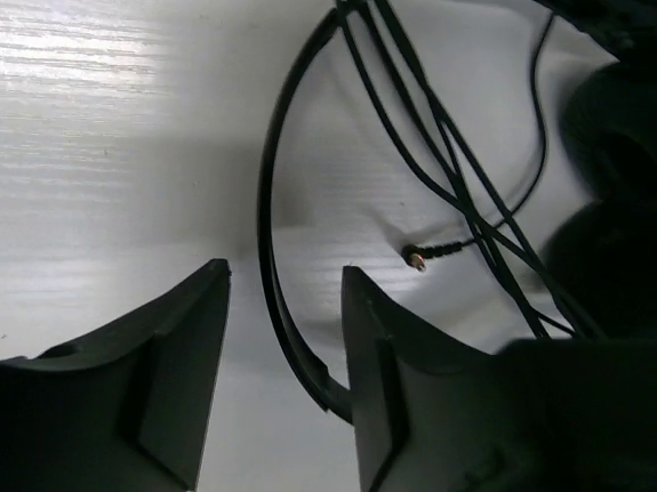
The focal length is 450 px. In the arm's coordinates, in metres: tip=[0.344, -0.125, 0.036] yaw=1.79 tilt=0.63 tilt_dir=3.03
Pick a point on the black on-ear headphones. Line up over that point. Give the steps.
Black on-ear headphones: at (614, 135)
Spot straight below the gripper: (271, 249)
Gap right in the image ≈ 0.108 m
Gap up in the image ≈ 0.046 m
Image right, in the arm's axes = (cos(yaw), sin(yaw)) = (cos(1.79), sin(1.79)) = (-0.217, 0.976)
Image up, in the arm's axes = (-sin(yaw), cos(yaw)) = (-0.976, -0.217)
Move = gap right · image right + gap up · image up = 0.108 · (-0.217, 0.976) + 0.046 · (-0.976, -0.217) = (-0.068, 0.095) m
Goal = tip + move = (0.344, -0.125) + (-0.068, 0.095) = (0.276, -0.030) m
Distance to move = √((-0.068)² + 0.095²) = 0.117 m
Lined up already (within 0.02 m)? 0.117 ≥ 0.02, so no
